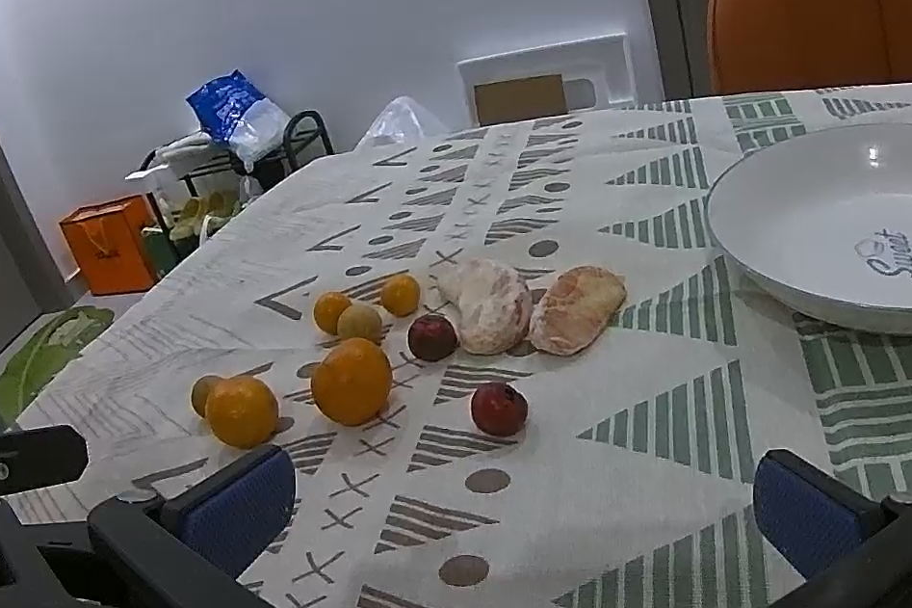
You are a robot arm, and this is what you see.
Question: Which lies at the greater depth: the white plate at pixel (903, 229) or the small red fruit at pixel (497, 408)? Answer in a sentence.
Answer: The white plate lies farther out.

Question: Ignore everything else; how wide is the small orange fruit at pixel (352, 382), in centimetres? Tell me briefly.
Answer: Something like 4.2 centimeters.

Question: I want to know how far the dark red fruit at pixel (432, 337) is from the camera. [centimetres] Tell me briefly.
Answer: Roughly 37.7 centimeters from the viewpoint.

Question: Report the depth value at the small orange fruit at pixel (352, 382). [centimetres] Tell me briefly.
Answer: 33.6 centimeters from the camera.

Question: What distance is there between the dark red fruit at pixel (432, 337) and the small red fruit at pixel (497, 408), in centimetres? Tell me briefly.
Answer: roughly 8.0 centimeters

